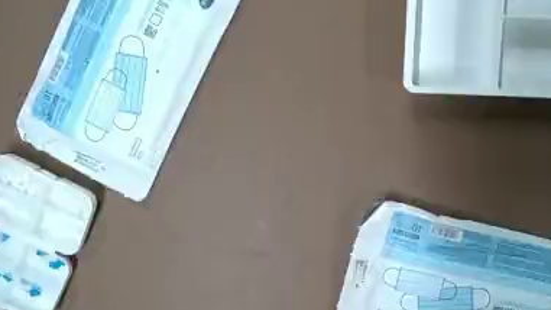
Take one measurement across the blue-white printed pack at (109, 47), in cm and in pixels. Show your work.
Physical span: about 14.6 cm
Endpoints: (59, 23), (196, 89)
Span in the image = sqrt((196 - 59)^2 + (89 - 23)^2) = 152 px
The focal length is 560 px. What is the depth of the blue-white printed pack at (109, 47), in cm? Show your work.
Depth = focal length * physical span / span in the image = 560 * 14.6 / 152 = 53.8 cm
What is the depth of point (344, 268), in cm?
59.1
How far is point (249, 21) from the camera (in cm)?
55.0
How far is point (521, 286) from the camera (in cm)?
57.7
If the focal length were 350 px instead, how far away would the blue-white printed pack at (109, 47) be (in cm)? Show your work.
Depth = focal length * physical span / span in the image = 350 * 14.6 / 152 = 33.6 cm
